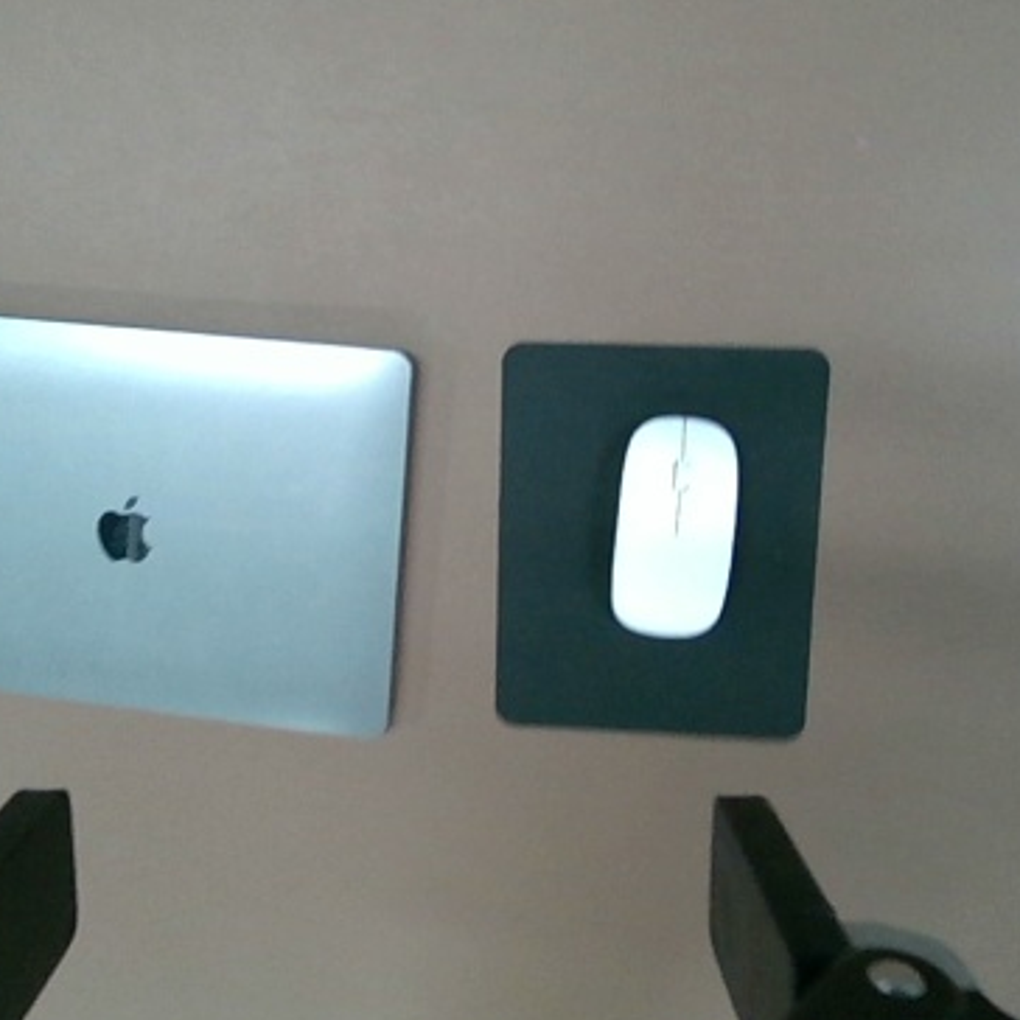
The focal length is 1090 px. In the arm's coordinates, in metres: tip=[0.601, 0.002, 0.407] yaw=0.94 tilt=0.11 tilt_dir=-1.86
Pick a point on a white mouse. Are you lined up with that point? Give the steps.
White mouse: at (679, 483)
Where the gripper would land: (523, 461)
Offset right in the image ≈ 0.079 m
Offset up in the image ≈ -0.009 m
Image right, in the arm's axes = (cos(yaw), sin(yaw)) = (cos(0.94), sin(0.94)) = (0.590, 0.808)
Image up, in the arm's axes = (-sin(yaw), cos(yaw)) = (-0.808, 0.590)
Move = offset right × image right + offset up × image up = 0.079 × (0.590, 0.808) + (-0.009) × (-0.808, 0.590) = (0.054, 0.059) m
New position = tip + move = (0.601, 0.002) + (0.054, 0.059) = (0.655, 0.061) m
Length of the move = √(0.054² + 0.059²) = 0.080 m
Lined up (within 0.02 m)? 0.080 ≥ 0.02, so no
